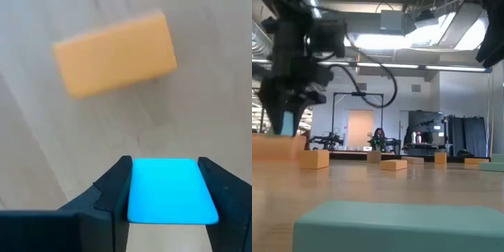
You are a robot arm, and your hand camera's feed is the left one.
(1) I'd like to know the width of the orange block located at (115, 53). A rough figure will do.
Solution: 32 mm
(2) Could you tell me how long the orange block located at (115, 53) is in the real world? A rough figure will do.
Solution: 62 mm
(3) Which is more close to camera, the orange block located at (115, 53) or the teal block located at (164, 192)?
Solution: the teal block
